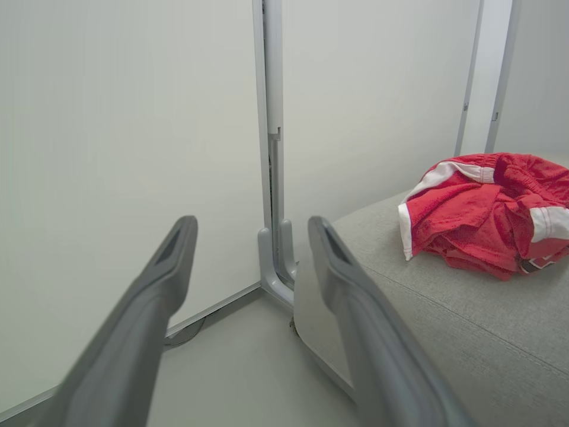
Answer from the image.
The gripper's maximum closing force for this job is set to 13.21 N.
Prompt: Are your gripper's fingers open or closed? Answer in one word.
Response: Open

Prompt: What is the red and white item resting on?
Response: A grey upholstered surface

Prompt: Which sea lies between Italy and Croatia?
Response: The Adriatic Sea lies between Italy and Croatia.

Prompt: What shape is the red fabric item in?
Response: A loose, crumpled heap

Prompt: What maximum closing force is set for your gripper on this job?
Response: 13.21 N

Prompt: i need the depth for the seat at (475, 332)
Tell me briefly.
Response: Roughly 34.4 cm from the viewpoint.

